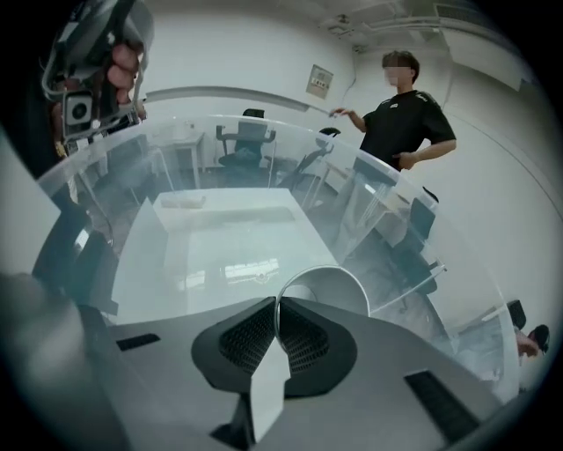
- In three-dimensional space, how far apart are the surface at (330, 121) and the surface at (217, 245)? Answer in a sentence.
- A straight line from the surface at (330, 121) to the surface at (217, 245) would be 310.3cm long.
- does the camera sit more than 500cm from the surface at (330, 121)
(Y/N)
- N.
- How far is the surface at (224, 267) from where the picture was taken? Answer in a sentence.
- From where the picture was taken, the surface at (224, 267) is about 33.7cm away.
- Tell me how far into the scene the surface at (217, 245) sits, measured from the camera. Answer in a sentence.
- The distance from the camera to the surface at (217, 245) is 37.0cm.
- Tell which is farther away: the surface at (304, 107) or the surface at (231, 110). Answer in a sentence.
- When the surface at (304, 107) and the surface at (231, 110) are compared by camera distance, the farther is the surface at (304, 107).
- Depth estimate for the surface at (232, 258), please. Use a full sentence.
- The camera's distance to the surface at (232, 258) comes out to 35.9cm.
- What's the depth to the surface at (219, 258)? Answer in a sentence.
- From the look of it, the surface at (219, 258) is 34.8cm from the camera.
